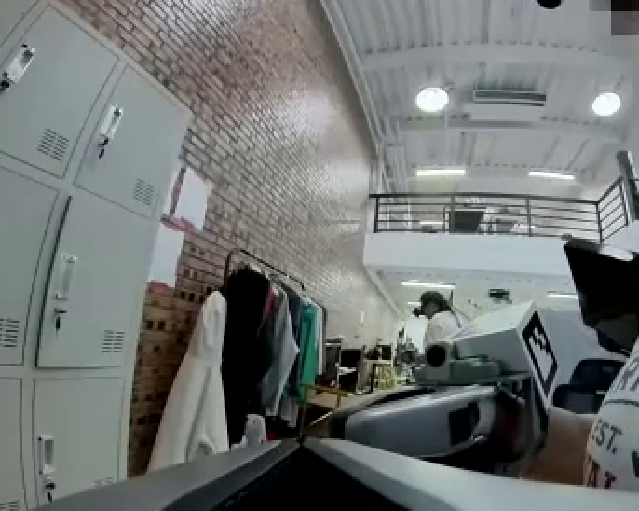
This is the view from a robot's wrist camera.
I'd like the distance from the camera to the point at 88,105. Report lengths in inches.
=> 23.2 inches
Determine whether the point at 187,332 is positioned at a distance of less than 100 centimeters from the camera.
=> no
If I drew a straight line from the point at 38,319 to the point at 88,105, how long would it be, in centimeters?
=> 56.8 centimeters
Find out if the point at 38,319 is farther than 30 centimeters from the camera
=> yes
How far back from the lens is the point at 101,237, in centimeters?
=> 63.1 centimeters
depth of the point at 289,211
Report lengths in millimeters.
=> 2608 millimeters
